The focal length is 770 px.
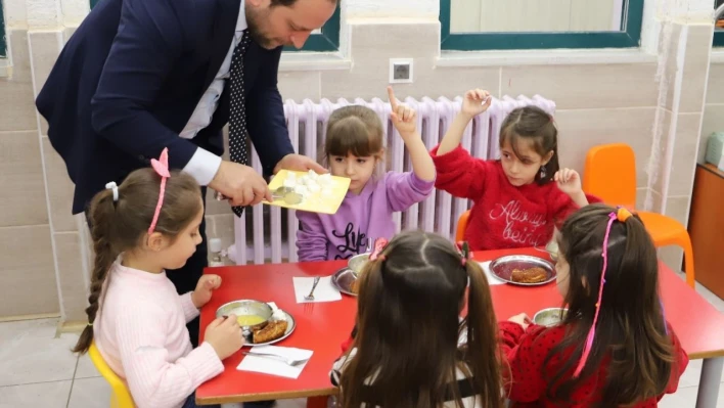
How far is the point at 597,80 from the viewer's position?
11.2ft

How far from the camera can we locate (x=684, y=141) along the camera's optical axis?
3.50 m

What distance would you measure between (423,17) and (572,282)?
5.89ft

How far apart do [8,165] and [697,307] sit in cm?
255

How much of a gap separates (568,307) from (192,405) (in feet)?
3.09

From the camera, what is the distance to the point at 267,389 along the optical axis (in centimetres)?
162

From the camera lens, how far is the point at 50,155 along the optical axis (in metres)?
2.98

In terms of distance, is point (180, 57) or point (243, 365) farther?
point (180, 57)

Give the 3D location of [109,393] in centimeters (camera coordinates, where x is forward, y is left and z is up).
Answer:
(281, 91, -69)

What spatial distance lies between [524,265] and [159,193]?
1.07 m

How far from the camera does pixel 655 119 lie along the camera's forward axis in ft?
11.6

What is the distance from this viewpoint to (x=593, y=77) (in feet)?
11.2

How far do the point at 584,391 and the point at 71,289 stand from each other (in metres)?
2.31

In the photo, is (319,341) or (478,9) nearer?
(319,341)

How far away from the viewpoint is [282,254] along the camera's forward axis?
3357mm

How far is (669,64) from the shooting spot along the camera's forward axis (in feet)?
11.3

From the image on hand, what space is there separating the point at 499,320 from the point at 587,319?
30cm

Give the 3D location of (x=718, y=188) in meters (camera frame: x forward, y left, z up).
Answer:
(3.56, -1.64, 0.07)

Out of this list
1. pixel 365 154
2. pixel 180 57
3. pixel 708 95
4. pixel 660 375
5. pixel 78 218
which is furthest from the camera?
pixel 708 95

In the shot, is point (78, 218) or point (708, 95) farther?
point (708, 95)

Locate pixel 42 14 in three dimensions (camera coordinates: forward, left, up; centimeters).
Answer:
(282, 116, 69)

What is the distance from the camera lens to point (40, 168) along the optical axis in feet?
10.2

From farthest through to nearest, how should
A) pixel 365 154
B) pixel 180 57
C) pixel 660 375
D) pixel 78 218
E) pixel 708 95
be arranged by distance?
pixel 708 95 > pixel 78 218 > pixel 365 154 > pixel 180 57 > pixel 660 375
